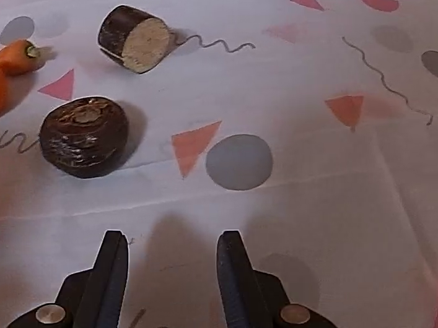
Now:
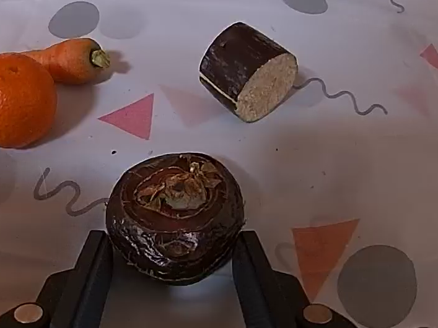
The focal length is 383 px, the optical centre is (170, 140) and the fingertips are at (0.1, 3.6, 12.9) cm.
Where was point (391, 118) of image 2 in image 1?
[259, 51]
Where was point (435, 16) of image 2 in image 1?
out of view
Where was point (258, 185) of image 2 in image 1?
[144, 113]
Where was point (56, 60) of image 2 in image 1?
[4, 58]
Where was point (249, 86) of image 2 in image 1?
[128, 45]
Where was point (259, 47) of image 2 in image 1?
[134, 18]
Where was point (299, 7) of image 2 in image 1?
out of view
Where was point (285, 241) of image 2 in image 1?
[166, 141]
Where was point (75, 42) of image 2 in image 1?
[15, 43]
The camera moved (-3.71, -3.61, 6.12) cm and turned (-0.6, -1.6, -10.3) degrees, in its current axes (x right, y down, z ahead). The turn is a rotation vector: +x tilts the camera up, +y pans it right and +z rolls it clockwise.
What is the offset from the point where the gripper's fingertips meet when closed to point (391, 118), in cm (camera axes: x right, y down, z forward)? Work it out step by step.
Match in image 1: (259, 51)
Lens distortion: too large to triangulate
Depth by eye ≈ 16.2 cm
Right of the camera ≈ 10.6 cm
Down from the camera ≈ -1.0 cm
Offset = (right, down, depth) - fingertips = (10.6, -1.0, 16.2) - (0.1, 3.6, 12.9) = (10.5, -4.6, 3.3) cm
Would the fingertips close on that exact spot? no
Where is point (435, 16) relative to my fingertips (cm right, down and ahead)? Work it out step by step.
Match in image 1: out of view, so can't triangulate
Depth by eye ≈ 20.2 cm
Right of the camera ≈ 17.9 cm
Down from the camera ≈ -8.3 cm
Offset = (right, down, depth) - fingertips = (17.9, -8.3, 20.2) - (0.1, 3.6, 12.9) = (17.8, -11.9, 7.3) cm
Would the fingertips close on that exact spot? no
